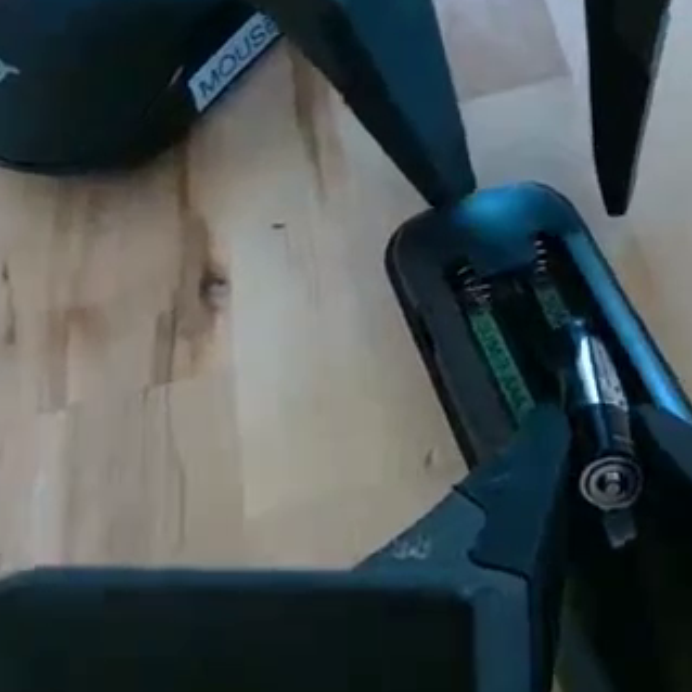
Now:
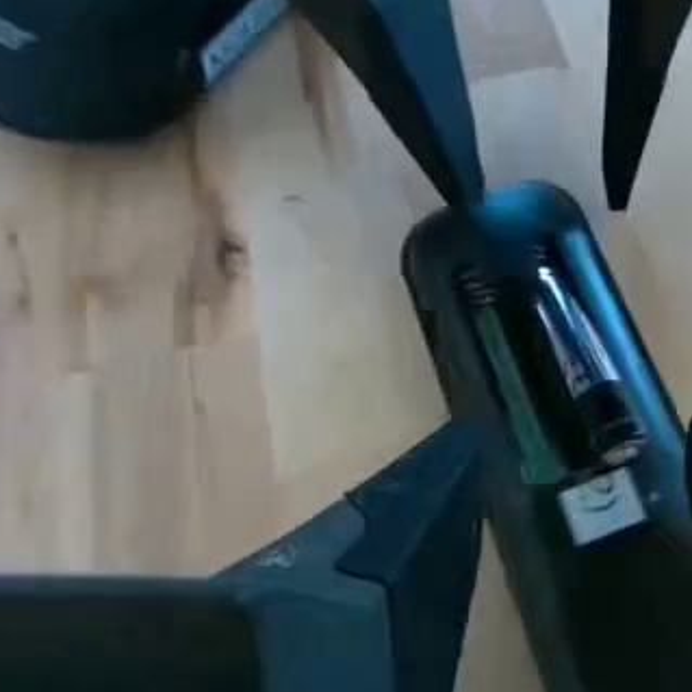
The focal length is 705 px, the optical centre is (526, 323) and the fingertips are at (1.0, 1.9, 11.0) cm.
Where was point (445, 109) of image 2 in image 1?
[424, 108]
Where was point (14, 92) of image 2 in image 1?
[1, 124]
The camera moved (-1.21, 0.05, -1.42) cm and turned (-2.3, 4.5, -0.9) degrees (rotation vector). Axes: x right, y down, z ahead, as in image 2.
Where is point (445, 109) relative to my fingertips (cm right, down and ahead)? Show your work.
Match in image 1: (424, 108)
Lens distortion: small
Corrected for the turn = (424, 108) rotated by (2.3, -4.5, 0.9) degrees = (369, 71)
Parallax in x = 369 - 445 = -76 px
Pixels from centre = 369 - 526 = -157 px
Depth = (focal length * move right - pixels from centre * move ahead) / parallax = (705 * (-1.21) - (-157) * (-1.42)) / (-76) = (-853.05 - 222.94) / (-76) = -1075.99 / (-76) = 14.2 cm
Right of the camera = (x - centre x) * depth / focal length = (445 - 526) * 14.2 / 705 = -1.6 cm
Down from the camera = (y - centre y) * depth / focal length = (109 - 323) * 14.2 / 705 = -4.3 cm
Offset = (right, down, depth) - fingertips = (-1.6, -4.3, 14.2) - (1.0, 1.9, 11.0) = (-2.6, -6.2, 3.2) cm
Would the fingertips close on that exact spot? no
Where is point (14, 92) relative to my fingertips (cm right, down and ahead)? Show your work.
Match in image 1: (1, 124)
Lens distortion: small
Corrected for the turn = (1, 124) rotated by (2.3, -4.5, 0.9) degrees = (-95, 69)
Parallax in x = -95 - 14 = -109 px
Pixels from centre = -95 - 526 = -621 px
Depth = (focal length * move right - pixels from centre * move ahead) / parallax = (705 * (-1.21) - (-621) * (-1.42)) / (-109) = (-853.05 - 881.82) / (-109) = -1734.87 / (-109) = 15.9 cm
Right of the camera ~ -11.7 cm
Down from the camera ~ -5.3 cm
Offset = (right, down, depth) - fingertips = (-11.7, -5.3, 15.9) - (1.0, 1.9, 11.0) = (-12.7, -7.2, 4.9) cm
Would the fingertips close on that exact spot? no
